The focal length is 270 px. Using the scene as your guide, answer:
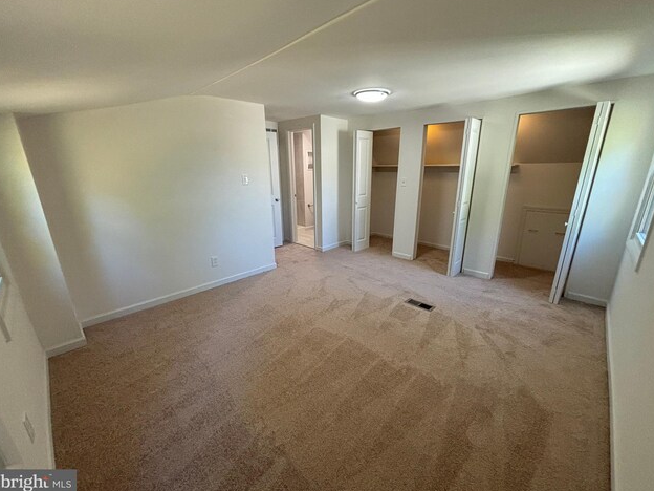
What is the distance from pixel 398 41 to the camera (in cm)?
148

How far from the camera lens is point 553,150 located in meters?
3.59

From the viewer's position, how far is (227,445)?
1.52 m

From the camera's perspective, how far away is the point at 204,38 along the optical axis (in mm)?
1064

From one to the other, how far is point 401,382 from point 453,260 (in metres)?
2.25

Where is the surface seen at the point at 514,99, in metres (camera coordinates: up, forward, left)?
(1.66, 3.03, -2.13)

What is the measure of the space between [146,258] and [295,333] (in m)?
1.80

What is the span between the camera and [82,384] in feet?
6.43

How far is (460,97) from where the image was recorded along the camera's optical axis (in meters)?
3.04

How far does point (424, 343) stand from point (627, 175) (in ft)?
8.33

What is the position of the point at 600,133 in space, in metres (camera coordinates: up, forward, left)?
(1.02, 2.44, -2.51)

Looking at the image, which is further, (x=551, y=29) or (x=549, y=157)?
(x=549, y=157)

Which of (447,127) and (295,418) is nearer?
(295,418)

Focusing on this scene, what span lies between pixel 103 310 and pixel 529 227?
18.0ft

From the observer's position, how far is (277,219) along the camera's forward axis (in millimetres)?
4952

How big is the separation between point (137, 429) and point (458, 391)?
80.7 inches

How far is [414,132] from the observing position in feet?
12.8

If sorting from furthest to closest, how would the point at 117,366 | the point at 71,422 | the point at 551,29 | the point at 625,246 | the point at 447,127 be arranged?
the point at 447,127 → the point at 625,246 → the point at 117,366 → the point at 71,422 → the point at 551,29

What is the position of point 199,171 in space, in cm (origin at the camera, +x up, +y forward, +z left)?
(83, 306, 144)

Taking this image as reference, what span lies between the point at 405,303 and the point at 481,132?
92.2 inches

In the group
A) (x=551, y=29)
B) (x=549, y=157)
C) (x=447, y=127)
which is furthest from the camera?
(x=447, y=127)

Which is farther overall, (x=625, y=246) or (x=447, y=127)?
(x=447, y=127)

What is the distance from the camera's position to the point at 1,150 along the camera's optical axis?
190cm
